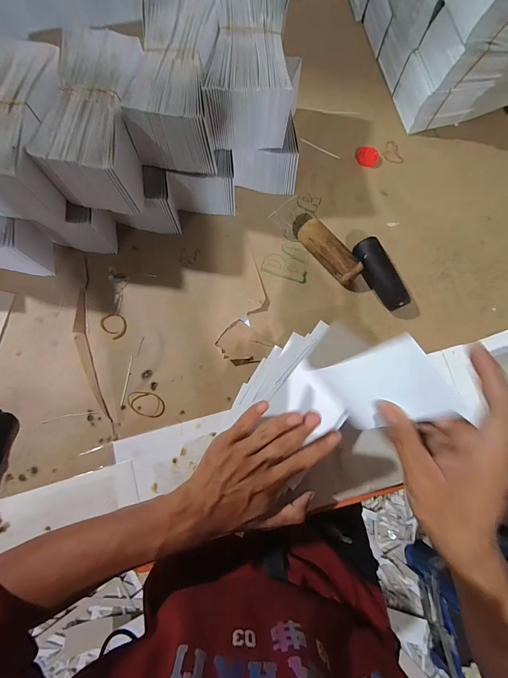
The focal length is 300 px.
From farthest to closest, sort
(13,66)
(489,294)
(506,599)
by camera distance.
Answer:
(489,294), (13,66), (506,599)

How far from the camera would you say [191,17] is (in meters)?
0.34

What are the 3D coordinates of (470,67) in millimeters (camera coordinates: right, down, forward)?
(292, -366, 406)

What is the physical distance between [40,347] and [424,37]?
0.69m

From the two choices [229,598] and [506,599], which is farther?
[229,598]

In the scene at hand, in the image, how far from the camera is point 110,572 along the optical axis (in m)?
0.30

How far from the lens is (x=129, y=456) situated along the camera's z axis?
37.2 cm

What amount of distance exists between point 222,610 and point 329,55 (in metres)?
0.81

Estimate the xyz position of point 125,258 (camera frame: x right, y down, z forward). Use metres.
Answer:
(-0.188, -0.118, 0.438)

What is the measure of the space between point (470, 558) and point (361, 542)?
263 mm

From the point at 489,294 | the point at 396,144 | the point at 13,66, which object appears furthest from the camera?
the point at 396,144

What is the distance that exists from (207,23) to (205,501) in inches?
20.50

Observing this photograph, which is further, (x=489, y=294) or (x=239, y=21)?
(x=489, y=294)

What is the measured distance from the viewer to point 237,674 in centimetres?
23.1

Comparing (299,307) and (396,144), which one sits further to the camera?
(396,144)

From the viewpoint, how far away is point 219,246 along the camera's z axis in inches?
17.39

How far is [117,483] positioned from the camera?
1.192ft

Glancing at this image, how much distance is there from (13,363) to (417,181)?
645mm

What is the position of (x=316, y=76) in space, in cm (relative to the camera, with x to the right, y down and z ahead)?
(10.4, -44.0, 50.4)

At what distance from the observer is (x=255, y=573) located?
0.38 metres

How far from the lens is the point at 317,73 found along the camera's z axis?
0.51 meters

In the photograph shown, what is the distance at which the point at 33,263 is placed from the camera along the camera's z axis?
0.40 m

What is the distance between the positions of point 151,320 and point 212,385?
12.4cm
